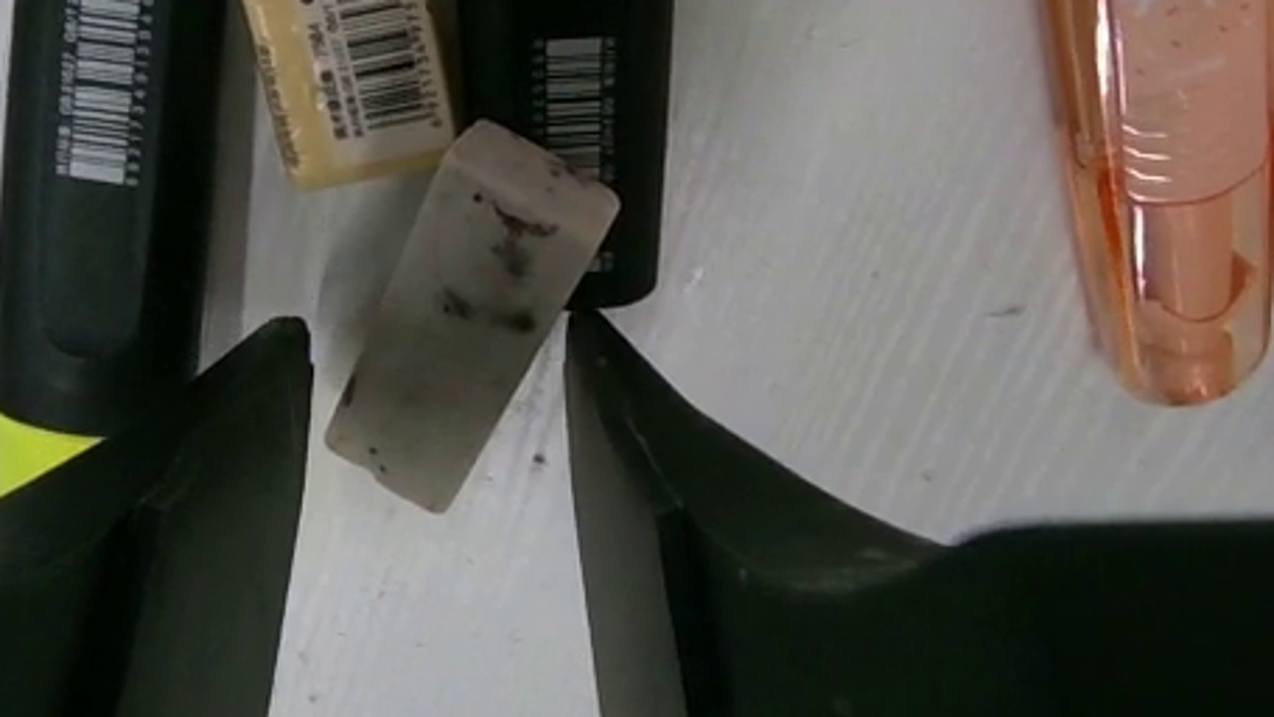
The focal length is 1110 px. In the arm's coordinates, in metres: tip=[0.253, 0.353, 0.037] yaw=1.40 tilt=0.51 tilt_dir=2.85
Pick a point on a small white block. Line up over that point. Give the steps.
Small white block: at (511, 228)
Spot straight below the gripper: (437, 338)
Offset right in the image ≈ 0.010 m
Offset up in the image ≈ 0.021 m
Image right, in the arm's axes = (cos(yaw), sin(yaw)) = (cos(1.40), sin(1.40)) = (0.170, 0.985)
Image up, in the arm's axes = (-sin(yaw), cos(yaw)) = (-0.985, 0.170)
Move = offset right · image right + offset up · image up = 0.010 · (0.170, 0.985) + 0.021 · (-0.985, 0.170) = (-0.019, 0.013) m
Goal = tip + move = (0.253, 0.353) + (-0.019, 0.013) = (0.234, 0.366) m
Length of the move = √((-0.019)² + 0.013²) = 0.023 m
Lined up before the move (within 0.02 m)? 0.023 ≥ 0.02, so no
